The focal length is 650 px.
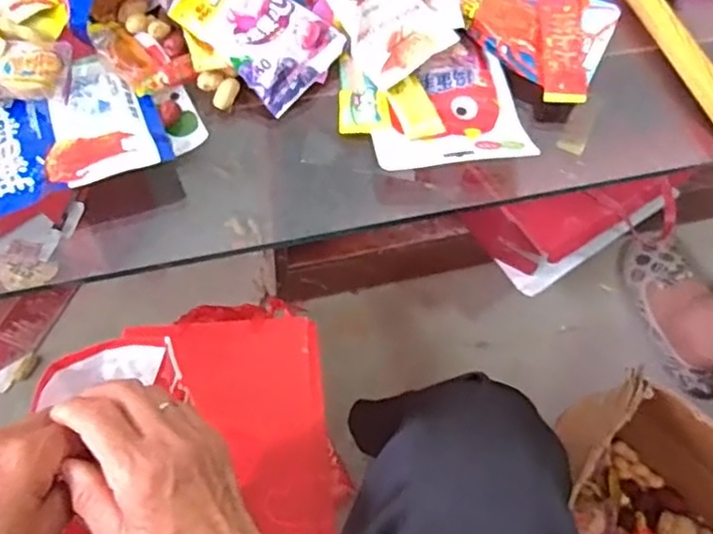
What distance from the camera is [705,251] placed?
1.057 meters

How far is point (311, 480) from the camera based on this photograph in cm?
64.5

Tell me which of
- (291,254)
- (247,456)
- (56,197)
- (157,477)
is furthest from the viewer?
(291,254)

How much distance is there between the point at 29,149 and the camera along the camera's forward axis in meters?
0.448

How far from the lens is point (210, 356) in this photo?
68.2 centimetres

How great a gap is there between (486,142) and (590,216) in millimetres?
353

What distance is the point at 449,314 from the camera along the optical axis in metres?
0.967

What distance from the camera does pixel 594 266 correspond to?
1.024 meters

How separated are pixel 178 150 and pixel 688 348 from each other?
2.381 feet

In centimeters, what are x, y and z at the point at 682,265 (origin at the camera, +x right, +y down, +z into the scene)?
(47.7, -0.6, 95.7)

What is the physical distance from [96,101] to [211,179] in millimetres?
479

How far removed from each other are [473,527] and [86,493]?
0.689 ft

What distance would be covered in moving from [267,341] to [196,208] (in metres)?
0.354

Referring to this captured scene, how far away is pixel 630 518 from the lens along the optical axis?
78.4 centimetres

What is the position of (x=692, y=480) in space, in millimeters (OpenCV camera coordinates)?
(383, 240, 773)

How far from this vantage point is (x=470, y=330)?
3.127ft

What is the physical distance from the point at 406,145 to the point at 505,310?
533mm

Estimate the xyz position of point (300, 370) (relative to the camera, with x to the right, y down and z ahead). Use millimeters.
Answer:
(-59, 105, 694)

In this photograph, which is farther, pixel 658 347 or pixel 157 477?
pixel 658 347

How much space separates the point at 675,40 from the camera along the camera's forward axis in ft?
1.801

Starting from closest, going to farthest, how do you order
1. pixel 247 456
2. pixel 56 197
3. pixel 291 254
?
pixel 247 456 → pixel 56 197 → pixel 291 254

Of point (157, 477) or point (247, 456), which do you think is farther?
point (247, 456)

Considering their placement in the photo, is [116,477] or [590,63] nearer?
[116,477]
